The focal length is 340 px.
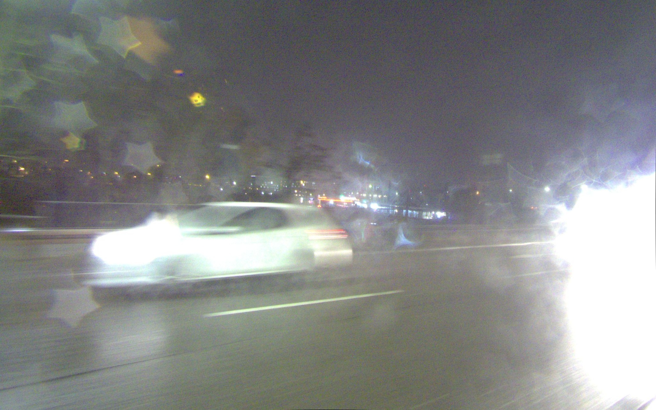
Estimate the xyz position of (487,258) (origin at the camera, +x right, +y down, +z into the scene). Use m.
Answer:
(4.30, 1.34, 9.24)

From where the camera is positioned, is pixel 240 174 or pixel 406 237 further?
pixel 406 237

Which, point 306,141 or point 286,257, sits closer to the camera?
point 286,257

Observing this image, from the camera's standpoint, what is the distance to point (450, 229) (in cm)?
1304

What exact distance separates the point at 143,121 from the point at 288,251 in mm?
10436

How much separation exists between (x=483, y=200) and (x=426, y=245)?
14.0 ft

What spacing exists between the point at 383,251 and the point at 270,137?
8385 millimetres

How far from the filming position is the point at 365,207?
47.1ft

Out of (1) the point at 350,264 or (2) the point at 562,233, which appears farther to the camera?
(2) the point at 562,233

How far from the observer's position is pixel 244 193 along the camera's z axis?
56.8ft

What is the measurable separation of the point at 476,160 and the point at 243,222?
11.6m

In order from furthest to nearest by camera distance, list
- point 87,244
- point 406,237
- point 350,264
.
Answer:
point 406,237 > point 87,244 > point 350,264

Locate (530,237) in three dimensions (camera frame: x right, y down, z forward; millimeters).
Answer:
(8676, 1264, 14576)

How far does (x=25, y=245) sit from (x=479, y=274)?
956 centimetres

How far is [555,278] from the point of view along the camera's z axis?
7.03 meters

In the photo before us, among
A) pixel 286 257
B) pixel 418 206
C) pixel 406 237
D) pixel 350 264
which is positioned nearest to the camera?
pixel 286 257

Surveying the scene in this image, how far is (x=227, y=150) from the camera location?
8901mm

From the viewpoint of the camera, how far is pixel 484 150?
14.2 meters

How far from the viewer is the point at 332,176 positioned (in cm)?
1866

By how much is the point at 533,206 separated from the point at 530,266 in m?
14.8

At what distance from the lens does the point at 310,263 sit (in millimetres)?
6387

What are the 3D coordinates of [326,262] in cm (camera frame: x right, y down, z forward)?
(-8, 102, 648)

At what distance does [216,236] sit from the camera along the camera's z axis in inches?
220
